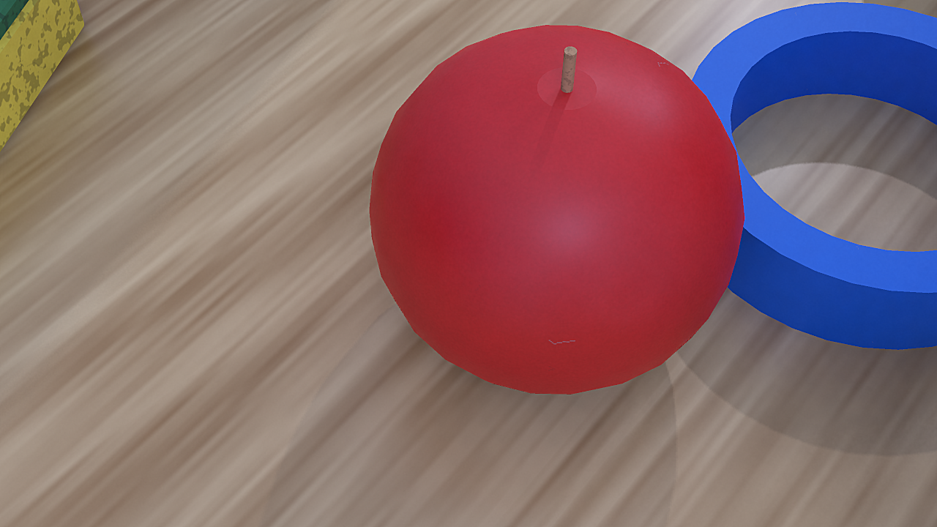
Along the camera's viewing axis, the spot at pixel (910,69) is 33.9 centimetres out.
Of the spot at pixel (671,377) and the spot at pixel (730,175), the camera is farther from the spot at pixel (671,377).
As far as I can tell, the spot at pixel (687,135) is 24.7 centimetres from the camera.
The spot at pixel (612,526) appears at a camera distance of 27.2 centimetres.
The distance between the lens and the spot at pixel (747,176) is 30.2 centimetres.
The distance between the lens and the spot at pixel (545,60) is 25.2 centimetres.
